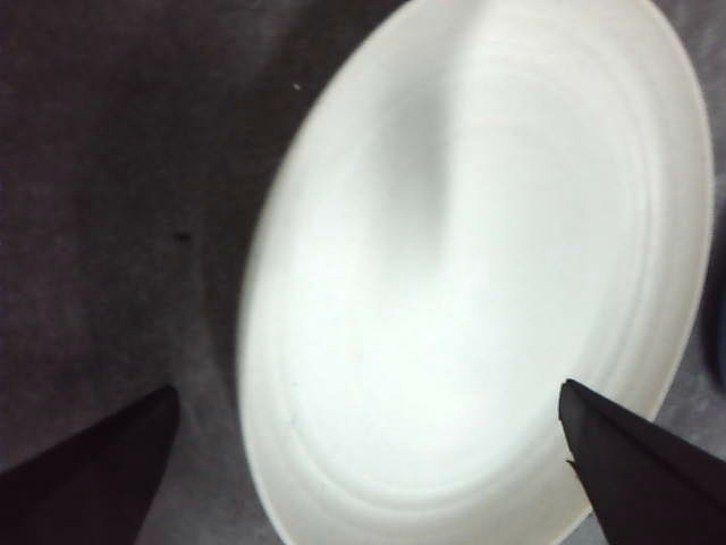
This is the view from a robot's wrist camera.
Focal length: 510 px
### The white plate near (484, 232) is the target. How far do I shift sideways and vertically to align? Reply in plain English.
3.9 centimeters right and 2.1 centimeters up to line up with the white plate.

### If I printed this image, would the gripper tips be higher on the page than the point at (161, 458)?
Yes.

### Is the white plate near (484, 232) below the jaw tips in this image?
No.

